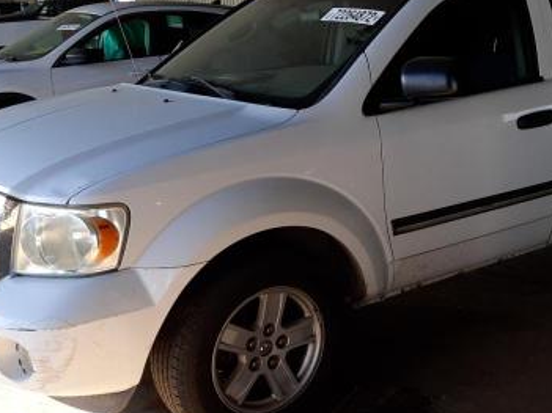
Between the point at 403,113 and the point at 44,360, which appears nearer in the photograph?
the point at 44,360

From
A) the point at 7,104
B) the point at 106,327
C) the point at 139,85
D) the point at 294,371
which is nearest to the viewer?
the point at 106,327

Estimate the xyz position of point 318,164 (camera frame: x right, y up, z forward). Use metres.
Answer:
(0.16, 0.16, 3.07)

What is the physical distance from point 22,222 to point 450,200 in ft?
5.67

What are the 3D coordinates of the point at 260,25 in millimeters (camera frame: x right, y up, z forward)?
(-75, 889, 4026)

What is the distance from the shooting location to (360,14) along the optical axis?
3.54 m

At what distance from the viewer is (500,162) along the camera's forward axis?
11.8 feet

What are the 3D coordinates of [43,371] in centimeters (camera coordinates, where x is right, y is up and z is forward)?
(-75, -53, 270)

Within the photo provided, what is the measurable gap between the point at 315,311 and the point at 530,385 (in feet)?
3.64

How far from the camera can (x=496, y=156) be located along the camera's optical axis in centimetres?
357

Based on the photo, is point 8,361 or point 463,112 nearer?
point 8,361

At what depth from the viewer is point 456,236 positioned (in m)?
3.54

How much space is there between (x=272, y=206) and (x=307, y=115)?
0.41m

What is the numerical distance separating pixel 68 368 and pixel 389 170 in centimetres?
143

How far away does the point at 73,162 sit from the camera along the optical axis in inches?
115

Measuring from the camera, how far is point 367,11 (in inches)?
139

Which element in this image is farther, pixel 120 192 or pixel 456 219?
pixel 456 219

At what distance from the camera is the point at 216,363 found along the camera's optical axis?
3.04m

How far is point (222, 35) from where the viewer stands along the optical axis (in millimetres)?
4207

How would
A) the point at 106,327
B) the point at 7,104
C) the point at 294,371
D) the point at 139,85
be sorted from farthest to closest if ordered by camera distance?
the point at 7,104 → the point at 139,85 → the point at 294,371 → the point at 106,327

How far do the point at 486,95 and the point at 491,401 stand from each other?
1332 millimetres

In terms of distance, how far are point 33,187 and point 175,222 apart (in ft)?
1.61

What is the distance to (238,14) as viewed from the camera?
4.33 metres
